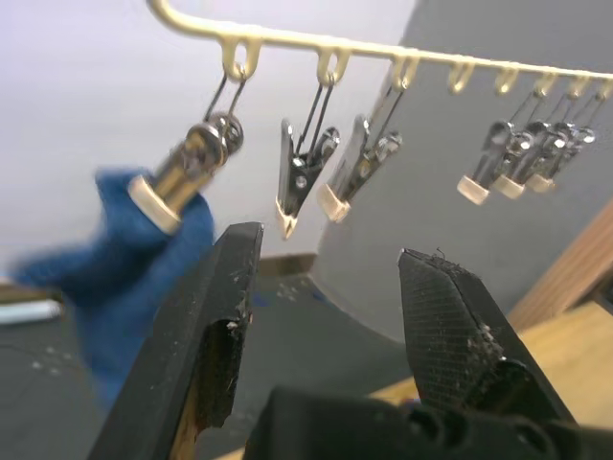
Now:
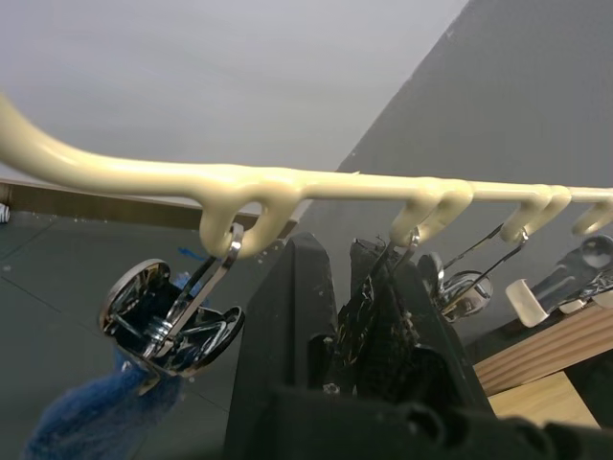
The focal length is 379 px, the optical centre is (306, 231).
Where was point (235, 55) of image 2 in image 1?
hidden
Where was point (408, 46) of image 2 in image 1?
[375, 77]
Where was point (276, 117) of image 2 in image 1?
[277, 166]
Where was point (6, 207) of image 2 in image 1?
[60, 303]
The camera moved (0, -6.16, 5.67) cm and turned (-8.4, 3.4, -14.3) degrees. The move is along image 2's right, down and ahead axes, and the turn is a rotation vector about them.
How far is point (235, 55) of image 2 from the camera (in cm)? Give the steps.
Match in image 1: hidden, so can't triangulate
Depth ≈ 72.5 cm
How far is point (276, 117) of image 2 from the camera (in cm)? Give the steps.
Match in image 1: (277, 166)
Lens distortion: small
With the camera's turn undone = (277, 166) rotated by (8.4, -3.4, 14.3) degrees = (278, 99)
Parallax in y = 99 − 117 = -18 px
Pixels from centre = 99 − 231 = -132 px
Depth = (focal length × move down − pixels from centre × move ahead) / parallax = (379 × (-6.16) − (-132) × 5.67) / (-18) = (-2334.64 − (-748.44)) / (-18) = -1586.2 / (-18) = 88.1 cm
